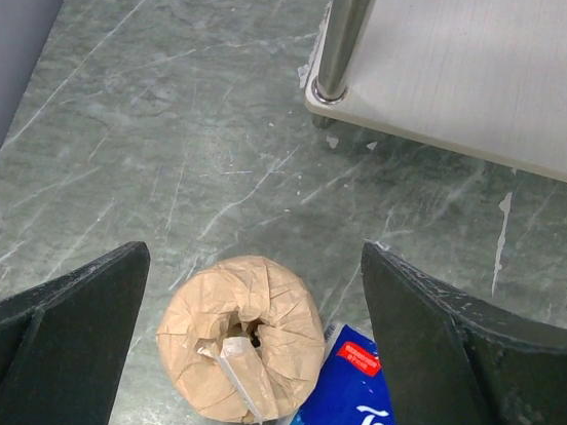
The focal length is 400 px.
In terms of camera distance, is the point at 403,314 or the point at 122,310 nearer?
the point at 403,314

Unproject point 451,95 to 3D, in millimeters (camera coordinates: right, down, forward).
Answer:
(142, -99, 341)

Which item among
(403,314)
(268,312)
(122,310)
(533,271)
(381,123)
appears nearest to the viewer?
(403,314)

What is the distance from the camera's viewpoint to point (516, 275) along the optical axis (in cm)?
38.4

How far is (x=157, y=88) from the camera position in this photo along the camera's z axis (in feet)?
1.339

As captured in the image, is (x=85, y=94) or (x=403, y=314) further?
(x=85, y=94)

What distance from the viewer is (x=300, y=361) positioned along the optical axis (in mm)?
249

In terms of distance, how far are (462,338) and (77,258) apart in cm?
38.5

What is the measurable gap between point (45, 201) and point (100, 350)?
1.107 feet

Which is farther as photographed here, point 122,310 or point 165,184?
point 165,184

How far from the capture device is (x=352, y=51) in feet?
0.897

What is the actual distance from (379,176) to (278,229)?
11.2 centimetres

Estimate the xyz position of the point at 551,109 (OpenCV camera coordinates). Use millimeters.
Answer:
(225, -87, 340)

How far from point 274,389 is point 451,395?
0.186 m

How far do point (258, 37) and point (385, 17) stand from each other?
0.443 feet

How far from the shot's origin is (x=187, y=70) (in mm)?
412

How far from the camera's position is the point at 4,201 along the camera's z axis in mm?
387

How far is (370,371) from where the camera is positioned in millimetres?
272

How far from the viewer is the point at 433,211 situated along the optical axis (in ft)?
1.286

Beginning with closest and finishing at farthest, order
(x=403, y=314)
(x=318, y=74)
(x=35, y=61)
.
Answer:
(x=403, y=314)
(x=318, y=74)
(x=35, y=61)

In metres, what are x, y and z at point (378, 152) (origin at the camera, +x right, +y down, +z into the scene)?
(0.094, -0.060, 0.400)

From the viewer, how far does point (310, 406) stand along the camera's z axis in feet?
0.931

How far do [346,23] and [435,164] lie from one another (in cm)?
20.4
